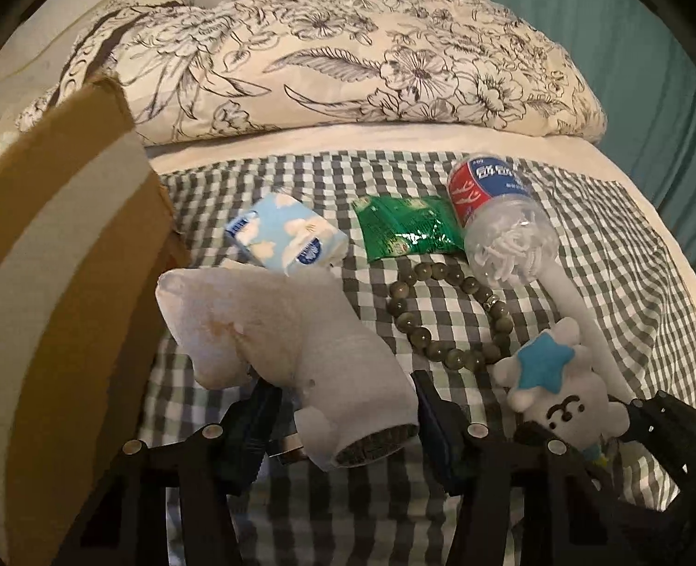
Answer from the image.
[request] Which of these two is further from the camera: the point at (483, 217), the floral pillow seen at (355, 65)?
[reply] the floral pillow seen at (355, 65)
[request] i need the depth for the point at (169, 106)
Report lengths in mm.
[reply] 248 mm
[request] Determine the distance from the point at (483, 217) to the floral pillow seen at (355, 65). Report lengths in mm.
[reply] 257 mm
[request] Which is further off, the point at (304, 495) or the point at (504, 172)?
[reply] the point at (504, 172)
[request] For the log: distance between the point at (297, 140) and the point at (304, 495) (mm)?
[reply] 338 mm
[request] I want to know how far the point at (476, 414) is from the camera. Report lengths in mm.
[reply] 128 mm
